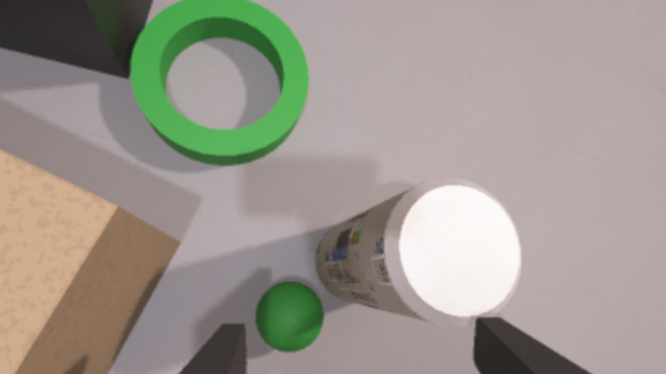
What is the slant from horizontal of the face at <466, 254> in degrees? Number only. 0
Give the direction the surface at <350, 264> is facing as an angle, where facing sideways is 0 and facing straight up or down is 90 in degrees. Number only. 0
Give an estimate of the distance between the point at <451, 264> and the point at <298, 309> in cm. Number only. 10.5
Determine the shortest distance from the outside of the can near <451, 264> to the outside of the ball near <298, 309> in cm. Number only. 0.9
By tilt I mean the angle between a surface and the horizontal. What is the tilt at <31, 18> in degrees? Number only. 90
